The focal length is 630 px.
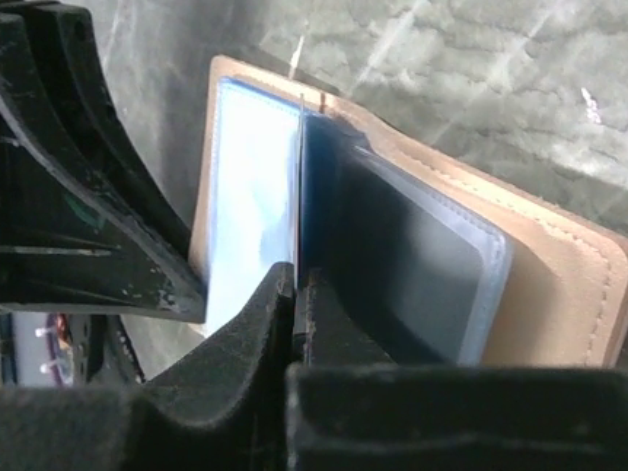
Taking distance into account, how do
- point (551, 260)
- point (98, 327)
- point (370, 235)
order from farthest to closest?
point (98, 327) > point (370, 235) > point (551, 260)

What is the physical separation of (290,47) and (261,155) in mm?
36

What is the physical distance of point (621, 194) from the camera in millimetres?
105

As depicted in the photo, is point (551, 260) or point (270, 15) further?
point (270, 15)

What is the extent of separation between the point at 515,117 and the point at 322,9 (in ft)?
0.244

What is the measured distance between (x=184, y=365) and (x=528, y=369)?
0.063 meters

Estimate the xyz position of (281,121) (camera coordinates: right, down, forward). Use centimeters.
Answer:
(-0.9, -3.1, 16.9)

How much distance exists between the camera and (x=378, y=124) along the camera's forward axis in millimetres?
154

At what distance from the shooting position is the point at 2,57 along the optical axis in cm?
19.6

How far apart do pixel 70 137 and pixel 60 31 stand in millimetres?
39

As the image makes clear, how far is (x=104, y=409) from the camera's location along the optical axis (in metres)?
0.033

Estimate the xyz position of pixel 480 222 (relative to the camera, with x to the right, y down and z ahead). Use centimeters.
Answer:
(3.1, -0.3, 11.7)

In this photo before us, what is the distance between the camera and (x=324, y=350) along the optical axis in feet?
0.301

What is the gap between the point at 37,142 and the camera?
20.4 cm

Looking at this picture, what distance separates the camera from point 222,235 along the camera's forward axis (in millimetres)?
206

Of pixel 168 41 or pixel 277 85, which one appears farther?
pixel 168 41

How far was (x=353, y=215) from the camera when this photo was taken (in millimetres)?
155

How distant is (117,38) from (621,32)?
0.293 metres

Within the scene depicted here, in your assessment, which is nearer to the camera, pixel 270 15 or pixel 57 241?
pixel 270 15

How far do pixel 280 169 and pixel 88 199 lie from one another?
7.7cm

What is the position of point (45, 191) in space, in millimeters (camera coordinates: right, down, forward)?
(-93, -15, 220)

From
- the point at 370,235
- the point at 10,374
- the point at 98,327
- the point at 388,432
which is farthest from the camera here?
the point at 10,374

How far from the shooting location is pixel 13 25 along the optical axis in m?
0.199
